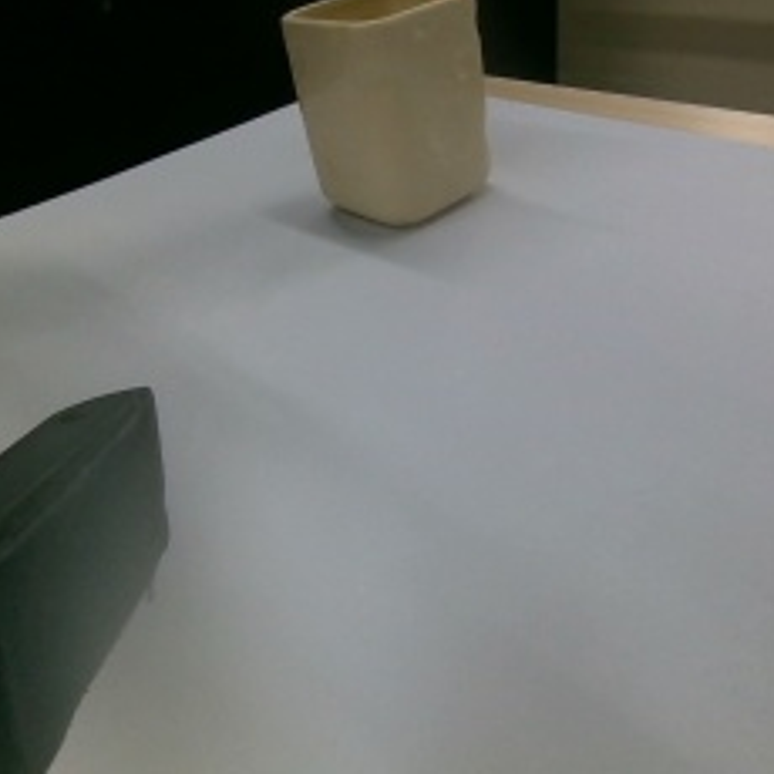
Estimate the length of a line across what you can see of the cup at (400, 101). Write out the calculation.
Physical size ≈ 10.0 cm
Edges: (303, 124), (484, 83)
Size in the image = √((484 − 303)² + (124 − 83)²) = 186 px
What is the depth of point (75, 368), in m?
0.341
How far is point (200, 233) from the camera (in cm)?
44.5
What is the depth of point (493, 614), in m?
0.205
